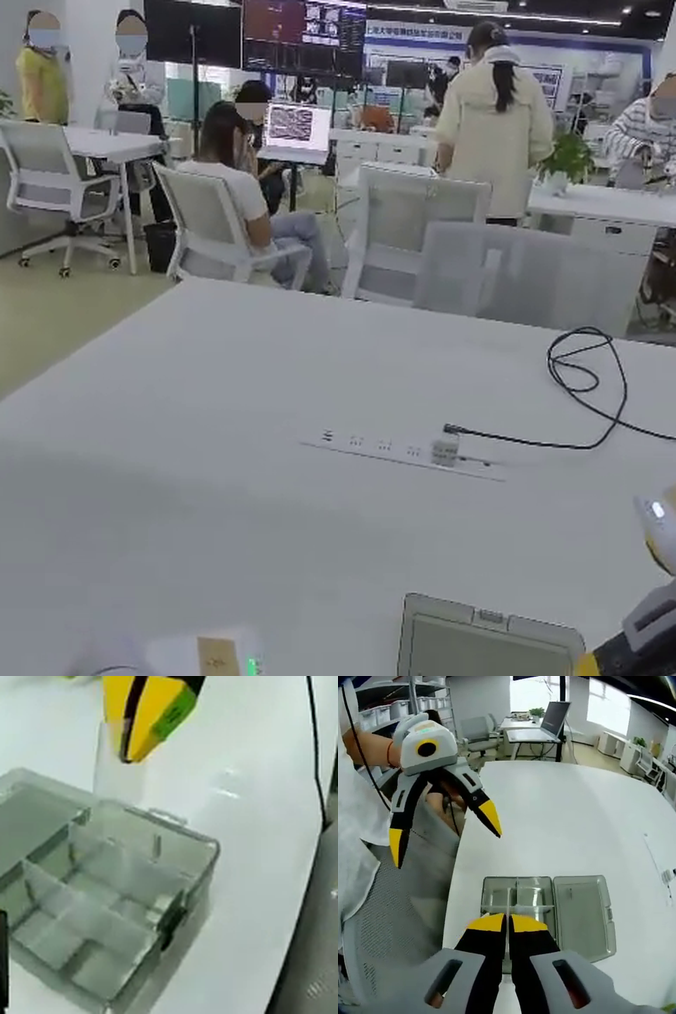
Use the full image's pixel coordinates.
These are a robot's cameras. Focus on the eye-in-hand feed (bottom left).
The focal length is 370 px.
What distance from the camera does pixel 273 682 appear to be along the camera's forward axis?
32.52 inches

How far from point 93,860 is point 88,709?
35.0cm

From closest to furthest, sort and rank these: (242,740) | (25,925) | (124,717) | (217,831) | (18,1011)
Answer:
(124,717), (18,1011), (25,925), (217,831), (242,740)

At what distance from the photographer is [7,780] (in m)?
0.360

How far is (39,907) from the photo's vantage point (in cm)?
28.4

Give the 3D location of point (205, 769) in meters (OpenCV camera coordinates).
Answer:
(0.048, -0.098, 0.473)

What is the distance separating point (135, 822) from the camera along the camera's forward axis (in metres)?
0.323

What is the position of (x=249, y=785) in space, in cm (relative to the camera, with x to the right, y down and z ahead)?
(10.1, -7.3, 45.2)

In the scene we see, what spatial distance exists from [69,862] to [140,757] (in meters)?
0.158

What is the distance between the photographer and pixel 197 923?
0.294m

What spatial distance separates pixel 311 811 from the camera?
16.59 inches

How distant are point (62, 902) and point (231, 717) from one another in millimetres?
482

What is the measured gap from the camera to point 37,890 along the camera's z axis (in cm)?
27.1

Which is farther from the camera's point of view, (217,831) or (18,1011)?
(217,831)

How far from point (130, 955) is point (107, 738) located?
15.8 cm

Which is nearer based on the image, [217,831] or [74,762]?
[217,831]

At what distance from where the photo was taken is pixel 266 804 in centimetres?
42.7
